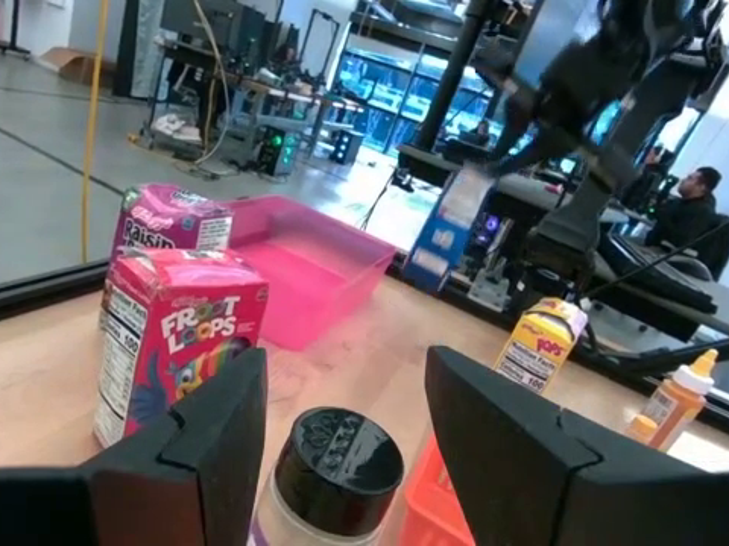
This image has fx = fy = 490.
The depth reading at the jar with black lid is 15 centimetres.
